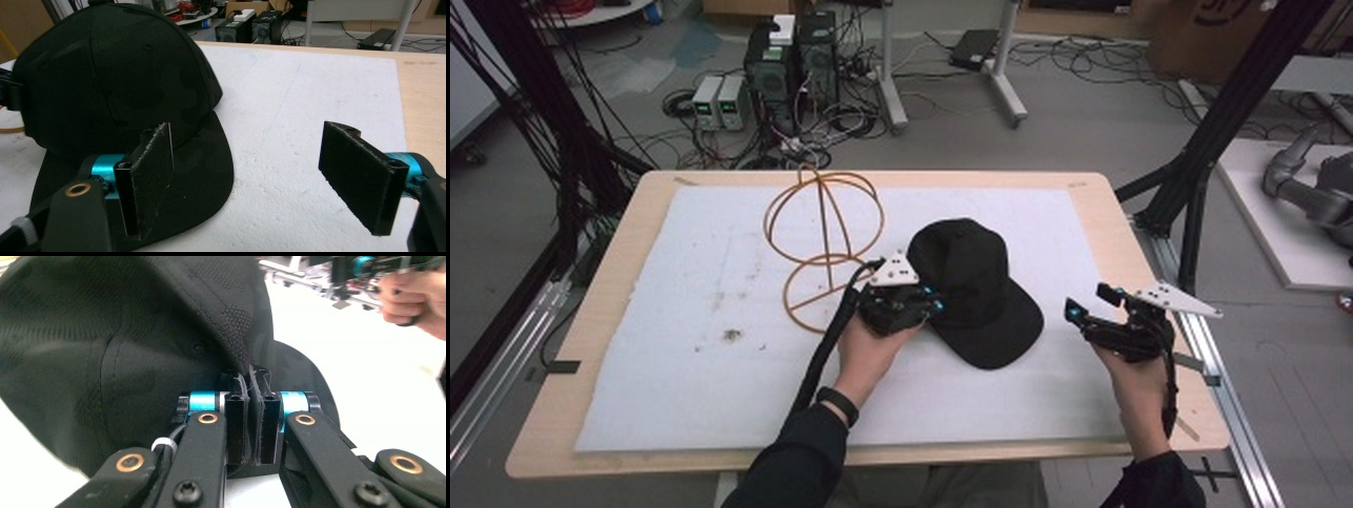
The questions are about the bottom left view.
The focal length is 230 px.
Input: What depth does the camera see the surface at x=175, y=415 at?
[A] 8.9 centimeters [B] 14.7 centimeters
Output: [A] 8.9 centimeters
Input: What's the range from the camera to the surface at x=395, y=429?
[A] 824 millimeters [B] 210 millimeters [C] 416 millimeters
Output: [B] 210 millimeters
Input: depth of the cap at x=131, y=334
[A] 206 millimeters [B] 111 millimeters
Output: [B] 111 millimeters
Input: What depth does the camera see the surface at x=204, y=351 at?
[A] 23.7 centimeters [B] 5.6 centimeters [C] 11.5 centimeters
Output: [C] 11.5 centimeters
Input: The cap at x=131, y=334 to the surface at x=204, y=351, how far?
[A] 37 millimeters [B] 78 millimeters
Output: [A] 37 millimeters
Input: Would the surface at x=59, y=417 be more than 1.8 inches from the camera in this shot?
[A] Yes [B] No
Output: [A] Yes
